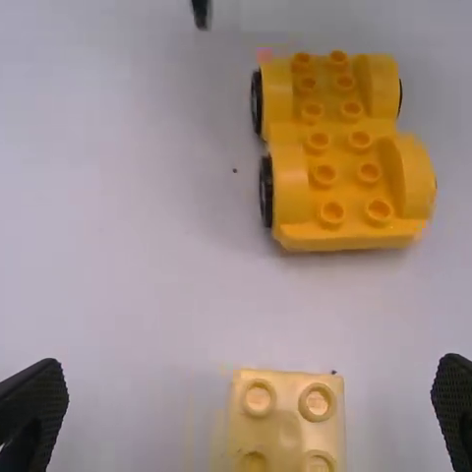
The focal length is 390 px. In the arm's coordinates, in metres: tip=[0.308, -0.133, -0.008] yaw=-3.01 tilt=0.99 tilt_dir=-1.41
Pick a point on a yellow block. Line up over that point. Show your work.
Yellow block: pixel (287, 425)
Where the gripper would land: (253, 388)
Error right in the image ≈ 0.009 m
Error up in the image ≈ -0.009 m
Image right, in the arm's axes = (cos(yaw), sin(yaw)) = (cos(-3.01), sin(-3.01)) = (-0.991, -0.131)
Image up, in the arm's axes = (-sin(yaw), cos(yaw)) = (0.131, -0.991)
Move = error right × image right + error up × image up = 0.009 × (-0.991, -0.131) + (-0.009) × (0.131, -0.991) = (-0.010, 0.008) m
Goal = tip + move = (0.308, -0.133) + (-0.010, 0.008) = (0.298, -0.125) m
Length of the move = √((-0.010)² + 0.008²) = 0.013 m
Lined up before the move (within 0.02 m)? 0.013 < 0.02, so yes
